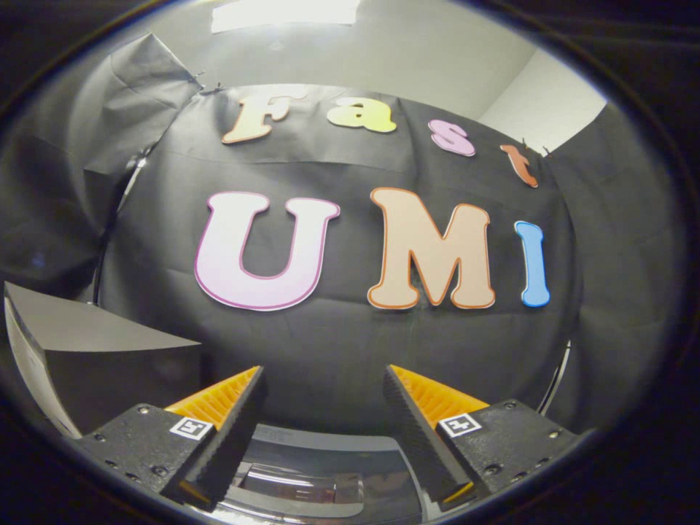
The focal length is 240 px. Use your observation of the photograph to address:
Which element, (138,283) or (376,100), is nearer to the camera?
(138,283)

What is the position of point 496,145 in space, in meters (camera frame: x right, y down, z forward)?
(0.634, -0.572, 0.753)

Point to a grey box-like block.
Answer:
[98, 351]

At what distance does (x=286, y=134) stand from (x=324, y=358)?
2.150 feet

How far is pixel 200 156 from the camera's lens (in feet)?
1.59

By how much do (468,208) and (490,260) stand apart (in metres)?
0.16

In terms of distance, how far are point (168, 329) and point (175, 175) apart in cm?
43.2

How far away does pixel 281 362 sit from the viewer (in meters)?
0.38

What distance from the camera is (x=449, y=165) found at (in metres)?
0.62

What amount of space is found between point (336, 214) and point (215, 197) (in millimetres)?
276

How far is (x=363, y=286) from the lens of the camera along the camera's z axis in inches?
17.85

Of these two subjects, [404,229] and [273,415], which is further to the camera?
[404,229]

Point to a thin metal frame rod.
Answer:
(131,182)

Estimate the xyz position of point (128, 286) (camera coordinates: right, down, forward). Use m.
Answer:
(-0.477, 0.053, 0.350)

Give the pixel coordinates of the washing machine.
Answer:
[310, 475]

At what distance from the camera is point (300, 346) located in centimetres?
39.6

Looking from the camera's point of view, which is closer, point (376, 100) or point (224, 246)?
point (224, 246)

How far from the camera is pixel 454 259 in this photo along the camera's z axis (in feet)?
1.64

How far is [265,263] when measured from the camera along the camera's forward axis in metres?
0.44

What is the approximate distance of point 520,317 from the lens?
0.48 metres
